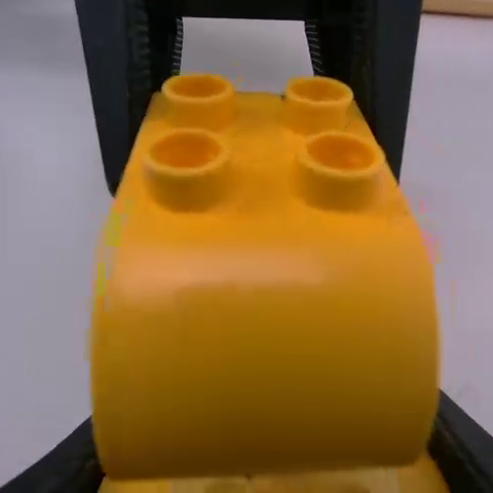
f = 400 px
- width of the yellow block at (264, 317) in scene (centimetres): 4.5
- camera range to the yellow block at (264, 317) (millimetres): 52
